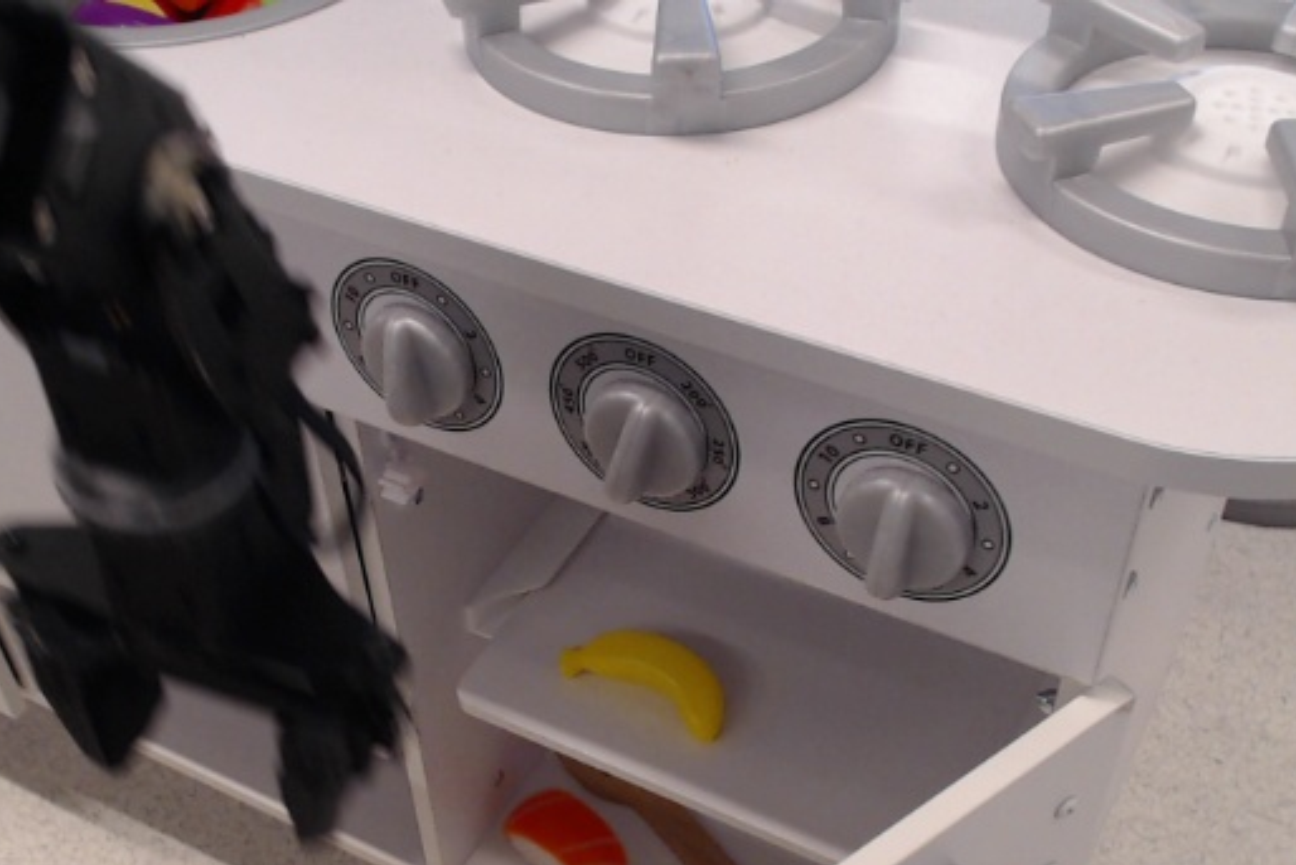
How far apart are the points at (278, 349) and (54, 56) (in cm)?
8.2
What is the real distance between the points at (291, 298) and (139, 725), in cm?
14.7
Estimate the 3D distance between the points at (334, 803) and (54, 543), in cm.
8.7
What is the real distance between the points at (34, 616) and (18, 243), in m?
0.151
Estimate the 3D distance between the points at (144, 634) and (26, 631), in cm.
3.7
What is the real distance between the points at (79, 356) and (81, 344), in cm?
0.2
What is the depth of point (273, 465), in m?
0.327
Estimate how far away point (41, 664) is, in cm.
35.6
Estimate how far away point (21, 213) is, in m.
0.221
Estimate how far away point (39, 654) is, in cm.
35.3
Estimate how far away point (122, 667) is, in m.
0.377
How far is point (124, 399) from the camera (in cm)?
28.0
